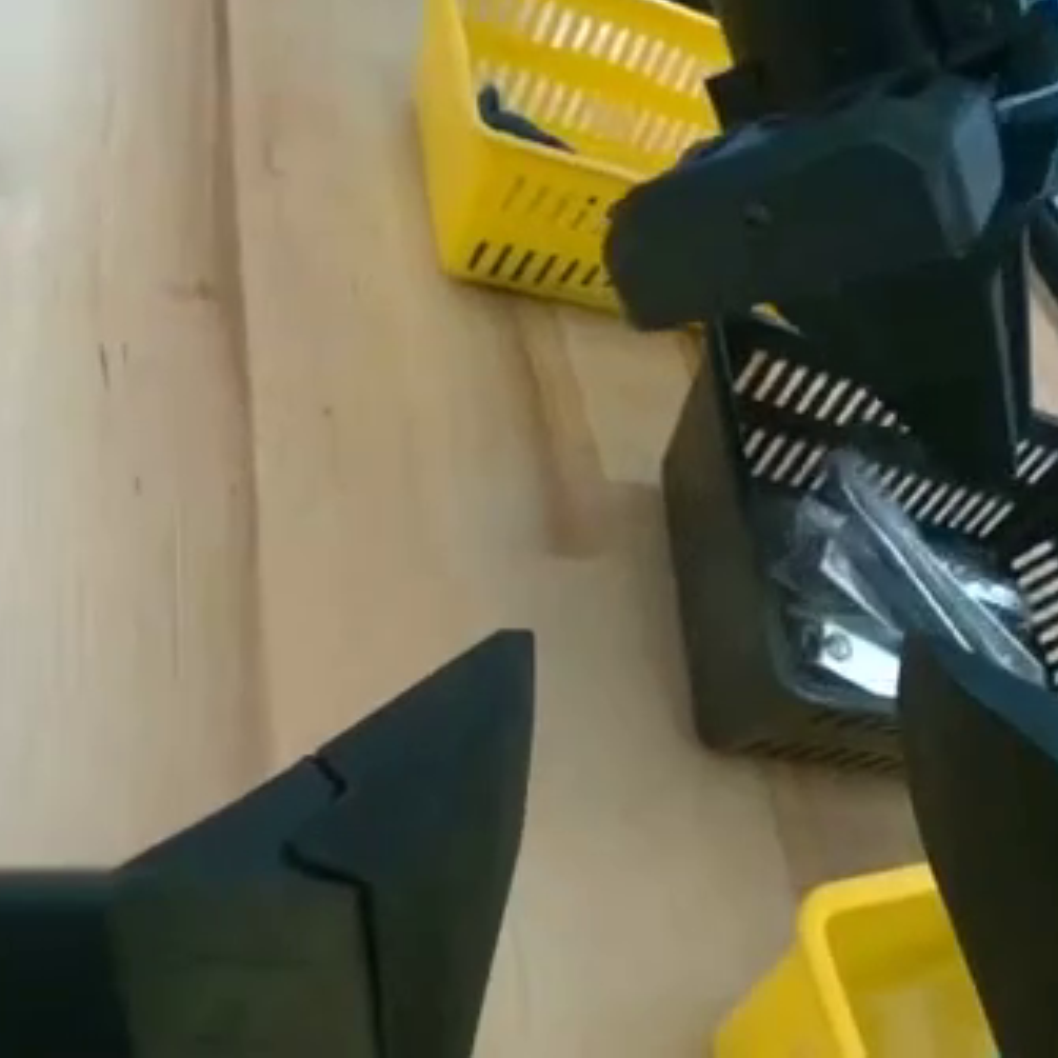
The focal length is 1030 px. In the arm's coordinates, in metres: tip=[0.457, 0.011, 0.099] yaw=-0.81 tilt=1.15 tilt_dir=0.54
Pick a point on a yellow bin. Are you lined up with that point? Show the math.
Yellow bin: pixel (598, 58)
Where the gripper would land if lowered straight down: (423, 979)
Error right in the picture ≈ 0.005 m
Error up in the picture ≈ 0.296 m
Picture right, in the arm's axes = (cos(yaw), sin(yaw)) = (cos(-0.81), sin(-0.81)) = (0.689, -0.724)
Picture up, in the arm's axes = (-sin(yaw), cos(yaw)) = (0.724, 0.689)
Move = error right × picture right + error up × picture up = 0.005 × (0.689, -0.724) + 0.296 × (0.724, 0.689) = (0.218, 0.200) m
Target = tip + move = (0.457, 0.011) + (0.218, 0.200) = (0.675, 0.211) m
Length of the move = √(0.218² + 0.200²) = 0.296 m
Lined up (within 0.02 m)? 0.296 ≥ 0.02, so no
